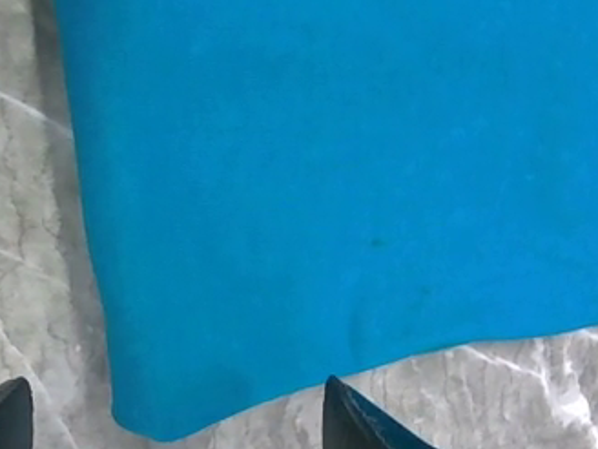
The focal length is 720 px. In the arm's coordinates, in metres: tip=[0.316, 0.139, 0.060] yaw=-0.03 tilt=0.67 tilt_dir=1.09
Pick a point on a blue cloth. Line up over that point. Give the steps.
Blue cloth: pixel (396, 117)
Where the gripper would land: (125, 334)
Gap right in the picture ≈ 0.080 m
Gap up in the picture ≈ 0.054 m
Picture right, in the arm's axes = (cos(yaw), sin(yaw)) = (cos(-0.03), sin(-0.03)) = (1.000, -0.030)
Picture up, in the arm's axes = (-sin(yaw), cos(yaw)) = (0.030, 1.000)
Move = gap right * picture right + gap up * picture up = 0.080 * (1.000, -0.030) + 0.054 * (0.030, 1.000) = (0.082, 0.052) m
Goal = tip + move = (0.316, 0.139) + (0.082, 0.052) = (0.398, 0.191) m
Distance to move = sqrt(0.082^2 + 0.052^2) = 0.097 m
Already lined up (within 0.02 m)? 0.097 >= 0.02, so no
